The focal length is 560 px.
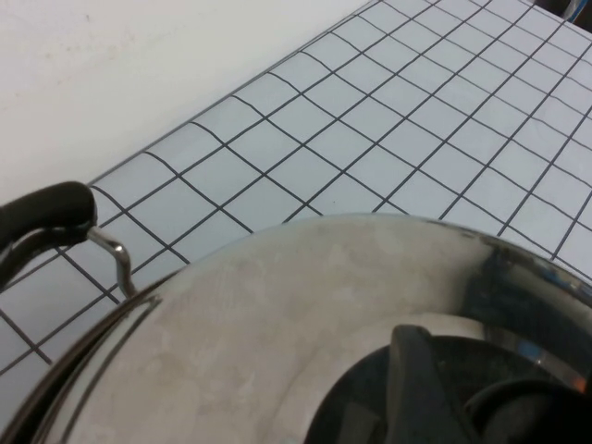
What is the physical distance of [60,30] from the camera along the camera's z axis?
12.08 inches

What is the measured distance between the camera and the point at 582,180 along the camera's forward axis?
0.460 m

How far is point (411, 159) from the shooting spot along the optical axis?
0.448 metres

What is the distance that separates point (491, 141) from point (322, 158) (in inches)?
6.00

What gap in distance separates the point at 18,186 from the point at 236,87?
0.202 meters

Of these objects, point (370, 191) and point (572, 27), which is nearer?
point (370, 191)

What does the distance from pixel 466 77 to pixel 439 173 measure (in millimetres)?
146

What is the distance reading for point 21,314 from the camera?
1.027 ft

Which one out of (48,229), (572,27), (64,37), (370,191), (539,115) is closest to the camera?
(48,229)

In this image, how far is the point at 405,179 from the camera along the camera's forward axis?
1.417ft

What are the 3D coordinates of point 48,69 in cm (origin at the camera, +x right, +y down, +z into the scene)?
(-13.6, -9.0, 31.5)

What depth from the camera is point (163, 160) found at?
407mm

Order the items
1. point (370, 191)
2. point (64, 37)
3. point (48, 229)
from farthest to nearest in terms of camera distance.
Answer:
point (370, 191), point (64, 37), point (48, 229)

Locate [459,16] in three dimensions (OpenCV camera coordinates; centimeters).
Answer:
(18.1, -23.3, 61.2)

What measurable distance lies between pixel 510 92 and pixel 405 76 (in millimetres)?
101

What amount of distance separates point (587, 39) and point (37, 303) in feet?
2.041

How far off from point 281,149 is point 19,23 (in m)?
0.202

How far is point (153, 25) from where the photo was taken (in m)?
0.360

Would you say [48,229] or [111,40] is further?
[111,40]

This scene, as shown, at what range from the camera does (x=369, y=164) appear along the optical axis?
0.437m

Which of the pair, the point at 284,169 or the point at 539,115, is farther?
the point at 539,115

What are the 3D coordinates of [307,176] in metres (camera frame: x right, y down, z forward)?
(0.011, -0.041, 0.419)

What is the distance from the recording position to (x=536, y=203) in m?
0.434
